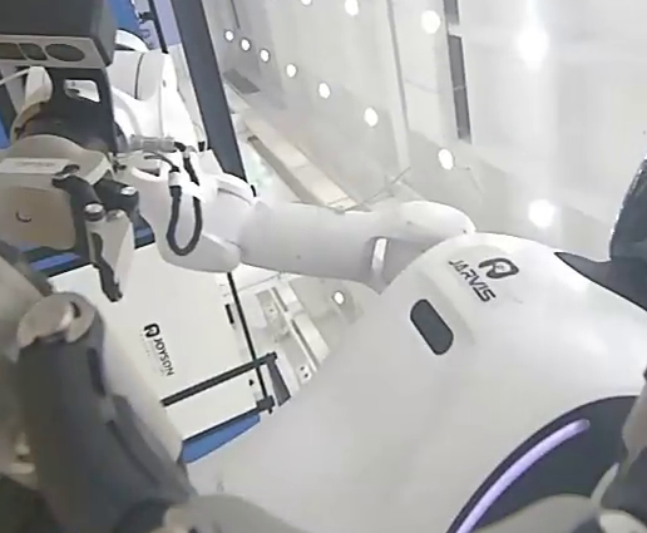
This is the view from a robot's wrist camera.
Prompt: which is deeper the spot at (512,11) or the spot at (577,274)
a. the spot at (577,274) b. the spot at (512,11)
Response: b

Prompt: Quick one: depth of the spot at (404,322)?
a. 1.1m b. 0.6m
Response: b

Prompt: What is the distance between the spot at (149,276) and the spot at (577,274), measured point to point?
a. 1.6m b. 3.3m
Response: b

